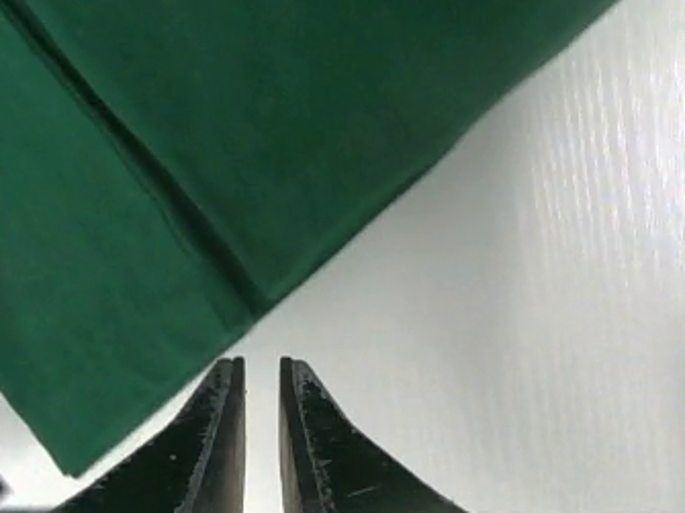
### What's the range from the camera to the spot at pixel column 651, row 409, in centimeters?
22.5 centimeters.

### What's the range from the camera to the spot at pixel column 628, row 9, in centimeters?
20.1 centimeters.

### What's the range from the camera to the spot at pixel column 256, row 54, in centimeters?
23.4 centimeters.

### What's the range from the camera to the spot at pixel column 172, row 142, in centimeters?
24.7 centimeters.

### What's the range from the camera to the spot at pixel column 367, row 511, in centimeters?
8.2 centimeters.

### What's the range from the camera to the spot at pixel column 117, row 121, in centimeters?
25.5 centimeters.

